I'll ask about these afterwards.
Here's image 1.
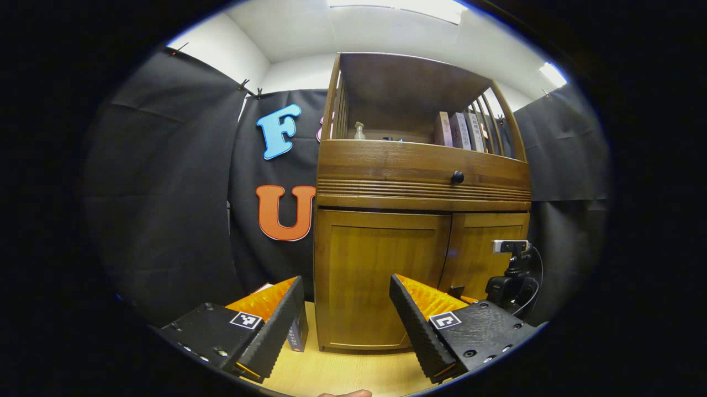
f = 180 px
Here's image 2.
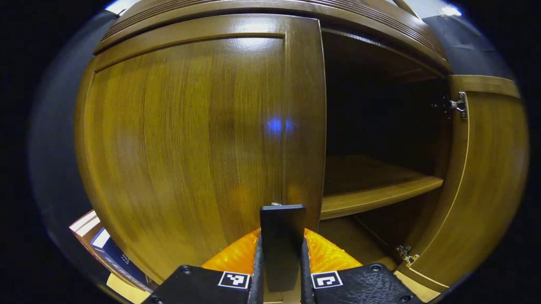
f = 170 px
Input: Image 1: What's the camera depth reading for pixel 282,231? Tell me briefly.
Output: Approximately 765 mm.
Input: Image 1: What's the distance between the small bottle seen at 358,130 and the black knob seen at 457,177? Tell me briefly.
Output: 543 mm
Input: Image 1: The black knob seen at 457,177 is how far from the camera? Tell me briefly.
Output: It's 307 mm away.
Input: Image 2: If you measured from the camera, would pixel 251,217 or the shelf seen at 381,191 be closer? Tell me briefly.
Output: It's pixel 251,217.
